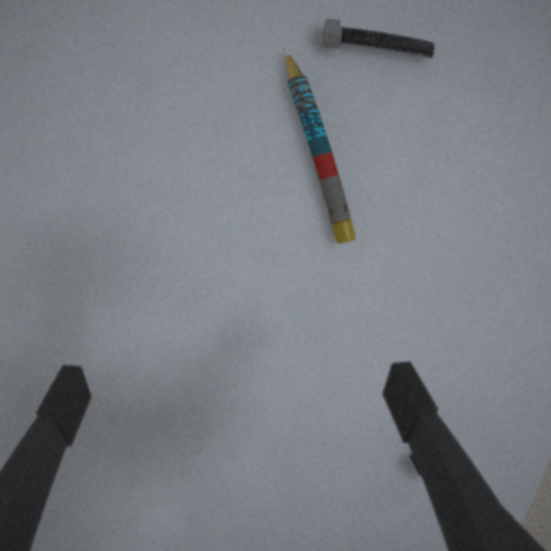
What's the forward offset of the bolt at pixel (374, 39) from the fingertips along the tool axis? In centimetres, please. approximately 13.7 centimetres
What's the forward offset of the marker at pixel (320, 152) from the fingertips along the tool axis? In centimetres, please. approximately 12.0 centimetres
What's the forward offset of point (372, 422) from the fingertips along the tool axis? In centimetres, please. approximately 7.4 centimetres
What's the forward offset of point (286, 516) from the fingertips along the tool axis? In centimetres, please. approximately 5.3 centimetres
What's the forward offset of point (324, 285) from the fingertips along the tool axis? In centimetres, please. approximately 10.8 centimetres
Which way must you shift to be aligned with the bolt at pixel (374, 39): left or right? right
